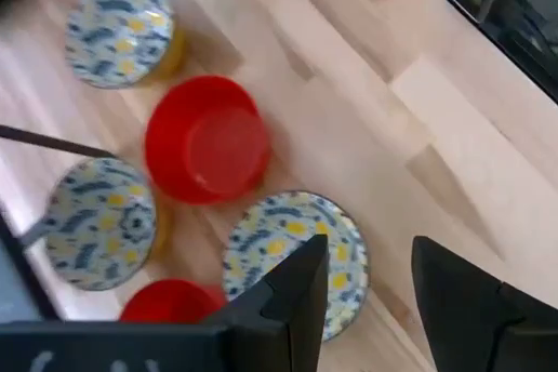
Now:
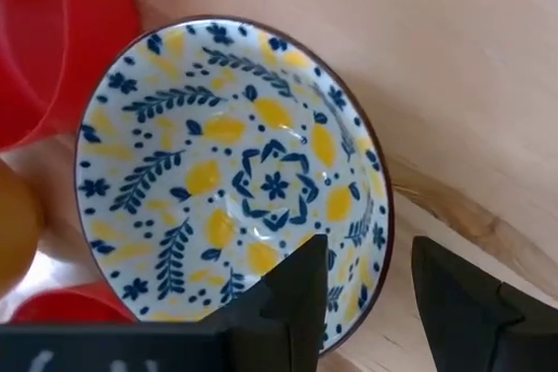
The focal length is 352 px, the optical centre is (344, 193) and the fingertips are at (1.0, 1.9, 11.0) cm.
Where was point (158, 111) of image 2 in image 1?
[273, 213]
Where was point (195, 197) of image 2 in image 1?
[267, 255]
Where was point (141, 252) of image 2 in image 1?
[238, 275]
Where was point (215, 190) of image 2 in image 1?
[278, 254]
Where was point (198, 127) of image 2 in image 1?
[285, 223]
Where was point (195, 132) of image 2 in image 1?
[282, 225]
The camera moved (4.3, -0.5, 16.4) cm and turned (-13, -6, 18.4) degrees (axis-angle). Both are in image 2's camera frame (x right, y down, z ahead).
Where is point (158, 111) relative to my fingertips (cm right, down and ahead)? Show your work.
Match in image 1: (273, 213)
Lens distortion: small
With the camera's turn undone = (273, 213) rotated by (13, 6, -18.4) degrees = (307, 150)
Disparity in x = 307 − 158 = 149 px
Pixels from centre = 307 − 344 = -37 px
Depth = (focal length × move right − pixels from centre × move ahead) / disparity = (352 × 4.3 − (-37) × 16.4) / 149 = (1513.6 − (-606.8)) / 149 = 2120.4 / 149 = 14.2 cm
Right of the camera = (x − centre x) × depth / focal length = (158 − 344) × 14.2 / 352 = -7.5 cm
Down from the camera = (y − centre y) × depth / focal length = (111 − 193) × 14.2 / 352 = -3.3 cm
Offset = (right, down, depth) − fingertips = (-7.5, -3.3, 14.2) − (1.0, 1.9, 11.0) = (-8.5, -5.2, 3.2) cm
If I closed now, would that point be between the fingertips? no
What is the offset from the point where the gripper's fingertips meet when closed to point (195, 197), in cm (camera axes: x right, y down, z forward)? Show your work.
Match in image 1: (267, 255)
Lens distortion: small
With the camera's turn undone = (267, 255) rotated by (13, 6, -18.4) degrees = (316, 190)
Disparity in x = 316 − 195 = 121 px
Pixels from centre = 316 − 344 = -28 px
Depth = (focal length × move right − pixels from centre × move ahead) / disparity = (352 × 4.3 − (-28) × 16.4) / 121 = (1513.6 − (-459.2)) / 121 = 1972.8 / 121 = 16.3 cm
Right of the camera = (x − centre x) × depth / focal length = (195 − 344) × 16.3 / 352 = -6.9 cm
Down from the camera = (y − centre y) × depth / focal length = (197 − 193) × 16.3 / 352 = 0.2 cm
Offset = (right, down, depth) − fingertips = (-6.9, 0.2, 16.3) − (1.0, 1.9, 11.0) = (-7.9, -1.7, 5.3) cm
If I closed now, would that point be between the fingertips? no
